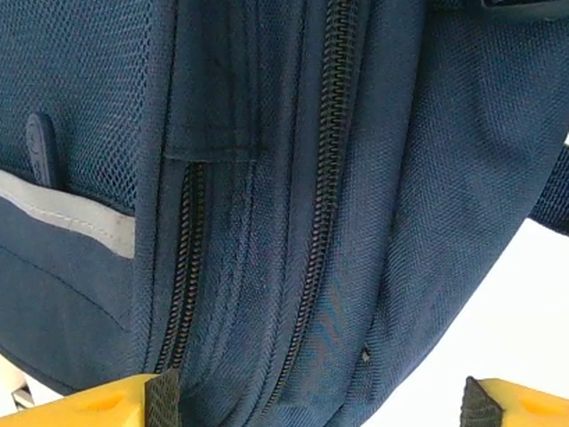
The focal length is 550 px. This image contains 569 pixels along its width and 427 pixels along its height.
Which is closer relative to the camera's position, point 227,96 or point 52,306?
point 227,96

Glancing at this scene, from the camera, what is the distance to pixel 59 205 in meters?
0.15

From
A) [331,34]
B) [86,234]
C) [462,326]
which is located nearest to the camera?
[331,34]

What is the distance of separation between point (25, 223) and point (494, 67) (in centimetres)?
14.0

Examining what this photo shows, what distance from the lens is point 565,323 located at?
172 mm

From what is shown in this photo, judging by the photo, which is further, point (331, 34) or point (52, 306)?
point (52, 306)

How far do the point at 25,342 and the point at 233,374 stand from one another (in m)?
0.10

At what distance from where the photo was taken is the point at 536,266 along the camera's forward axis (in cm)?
17.3

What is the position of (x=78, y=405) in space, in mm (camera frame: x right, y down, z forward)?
(-29, 27, 80)

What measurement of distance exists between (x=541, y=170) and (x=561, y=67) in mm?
24

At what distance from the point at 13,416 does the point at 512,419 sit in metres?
0.07

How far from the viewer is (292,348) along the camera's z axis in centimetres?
14.1

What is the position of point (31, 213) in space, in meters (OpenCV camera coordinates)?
(-0.074, 0.000, 0.163)

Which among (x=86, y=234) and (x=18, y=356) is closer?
(x=86, y=234)

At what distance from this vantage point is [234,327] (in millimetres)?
137

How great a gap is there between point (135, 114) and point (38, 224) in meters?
0.06

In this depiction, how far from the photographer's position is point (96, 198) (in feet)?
0.45

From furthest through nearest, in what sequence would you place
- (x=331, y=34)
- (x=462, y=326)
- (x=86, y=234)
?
1. (x=462, y=326)
2. (x=86, y=234)
3. (x=331, y=34)

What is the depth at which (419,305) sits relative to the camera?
0.455 feet

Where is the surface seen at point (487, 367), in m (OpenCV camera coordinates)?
(0.075, 0.057, 0.198)

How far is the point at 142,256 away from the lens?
127 millimetres

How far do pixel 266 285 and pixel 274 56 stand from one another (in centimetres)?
5.4

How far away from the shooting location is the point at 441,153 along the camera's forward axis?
12.6cm
